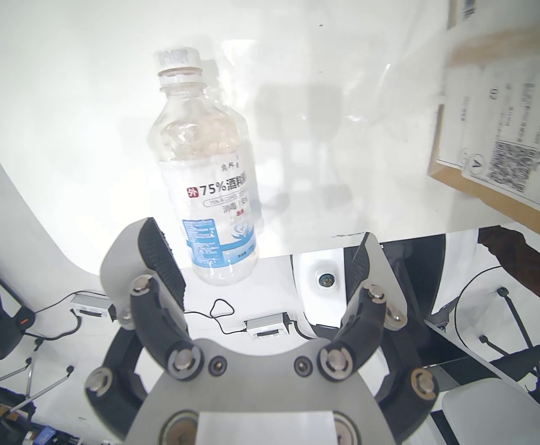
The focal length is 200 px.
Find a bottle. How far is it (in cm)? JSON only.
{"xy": [194, 139], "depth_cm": 12.8}
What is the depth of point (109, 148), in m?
0.18
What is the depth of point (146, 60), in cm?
14.9
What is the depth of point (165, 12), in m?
0.13
